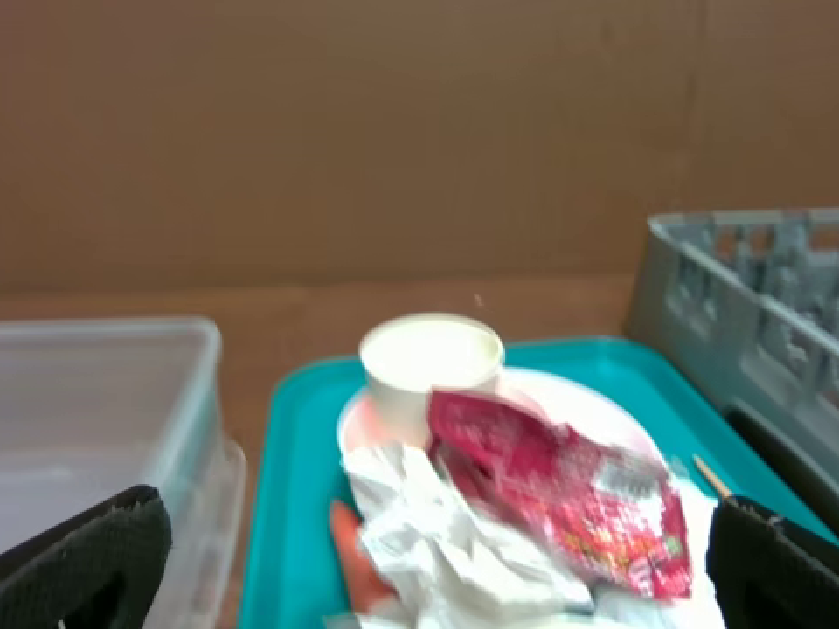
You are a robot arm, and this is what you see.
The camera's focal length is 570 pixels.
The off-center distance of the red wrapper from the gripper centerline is 2.7 inches right.
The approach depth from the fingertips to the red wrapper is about 5.1 inches.
